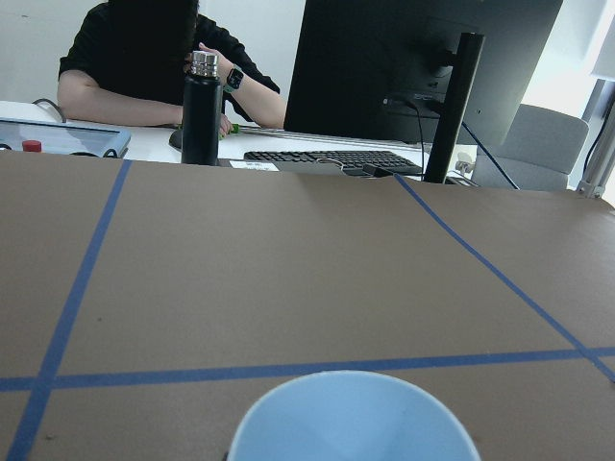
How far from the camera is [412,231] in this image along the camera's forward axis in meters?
0.538

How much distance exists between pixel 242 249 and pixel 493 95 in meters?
0.683

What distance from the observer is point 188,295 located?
0.351 metres

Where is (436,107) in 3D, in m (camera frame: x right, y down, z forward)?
(0.243, -0.230, 0.836)

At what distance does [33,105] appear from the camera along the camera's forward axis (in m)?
1.119

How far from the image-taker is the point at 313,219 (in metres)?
0.522

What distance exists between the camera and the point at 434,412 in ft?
0.628

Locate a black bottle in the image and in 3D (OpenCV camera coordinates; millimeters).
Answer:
(200, 109), at (-198, -219, 817)

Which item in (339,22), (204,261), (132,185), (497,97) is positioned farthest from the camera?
(497,97)

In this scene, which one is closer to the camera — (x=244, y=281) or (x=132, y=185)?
(x=244, y=281)

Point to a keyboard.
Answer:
[333,157]

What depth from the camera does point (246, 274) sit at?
39.2cm

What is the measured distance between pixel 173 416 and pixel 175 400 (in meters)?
0.011

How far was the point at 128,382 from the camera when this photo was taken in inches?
10.39

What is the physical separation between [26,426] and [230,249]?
0.227 meters

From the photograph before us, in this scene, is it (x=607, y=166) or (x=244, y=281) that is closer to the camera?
(x=244, y=281)

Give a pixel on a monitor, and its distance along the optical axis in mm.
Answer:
[414, 62], 773 mm

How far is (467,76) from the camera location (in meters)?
0.737

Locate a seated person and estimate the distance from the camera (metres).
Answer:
(145, 68), 1.085 metres

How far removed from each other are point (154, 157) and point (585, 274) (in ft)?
2.588

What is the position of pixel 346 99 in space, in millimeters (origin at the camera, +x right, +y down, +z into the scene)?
(66, -222, 761)
